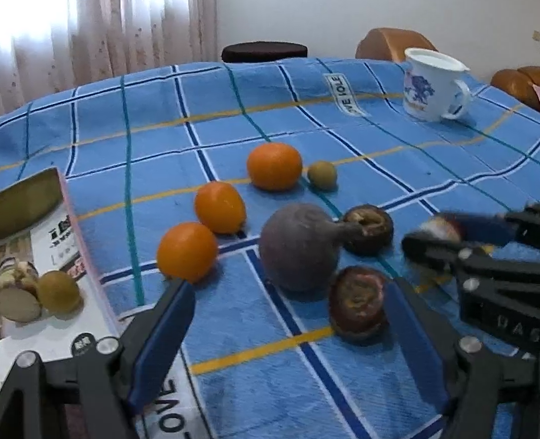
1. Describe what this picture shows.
Several orange, purple, brown and green fruit-like items lie on a blue checked tablecloth near black gripper parts, with a tray on the left and a patterned white mug at the back.
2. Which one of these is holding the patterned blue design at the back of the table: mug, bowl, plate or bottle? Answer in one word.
Mug
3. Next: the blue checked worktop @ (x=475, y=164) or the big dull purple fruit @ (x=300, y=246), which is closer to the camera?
the big dull purple fruit
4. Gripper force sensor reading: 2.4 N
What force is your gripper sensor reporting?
My gripper force sensor is reporting 2.4 N.
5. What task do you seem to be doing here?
I seem to be picking up or sorting the fruit on the table.
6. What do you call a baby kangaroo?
A joey
